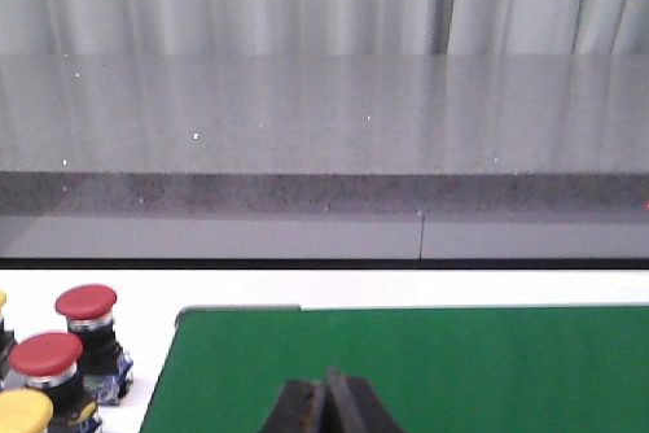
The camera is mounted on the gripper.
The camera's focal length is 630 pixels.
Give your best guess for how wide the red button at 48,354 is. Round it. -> 4 centimeters
